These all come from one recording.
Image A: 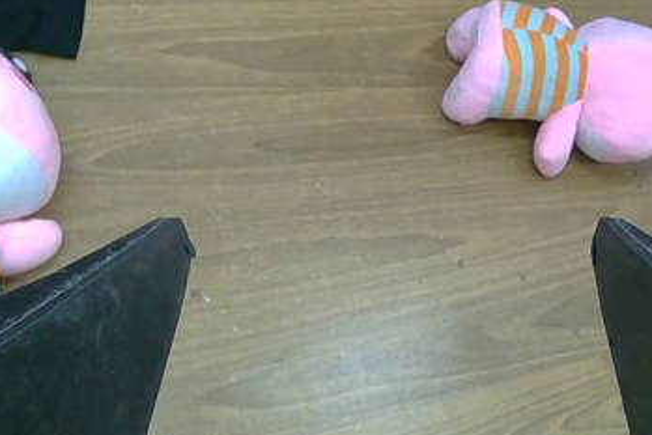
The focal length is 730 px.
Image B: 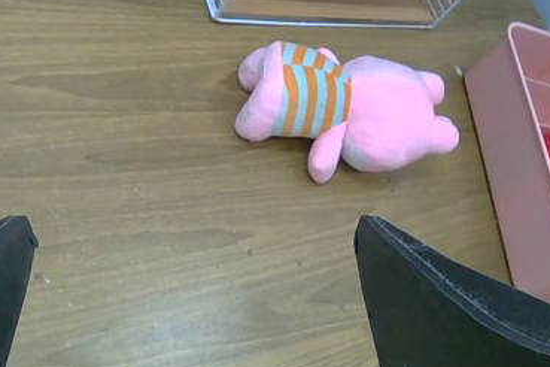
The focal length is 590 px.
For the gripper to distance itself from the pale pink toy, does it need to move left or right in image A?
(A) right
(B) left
B
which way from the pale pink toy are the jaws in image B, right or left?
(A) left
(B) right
A
